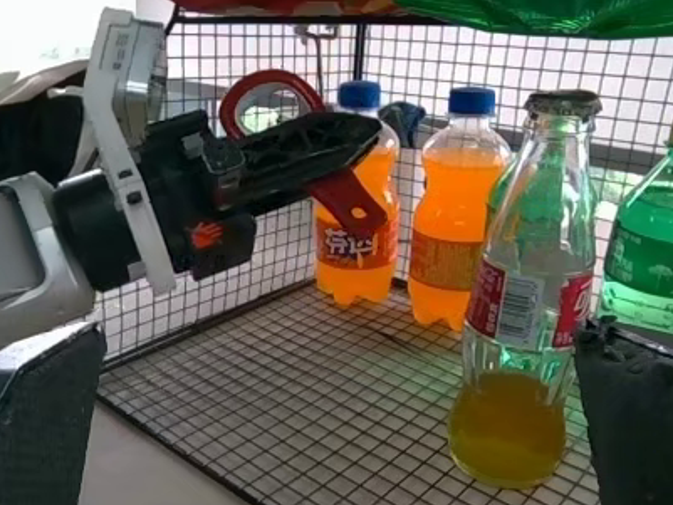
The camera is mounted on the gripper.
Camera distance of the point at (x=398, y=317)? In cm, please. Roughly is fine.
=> 46 cm
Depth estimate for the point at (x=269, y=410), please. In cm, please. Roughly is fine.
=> 36 cm
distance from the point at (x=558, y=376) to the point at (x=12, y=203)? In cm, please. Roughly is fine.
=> 23 cm
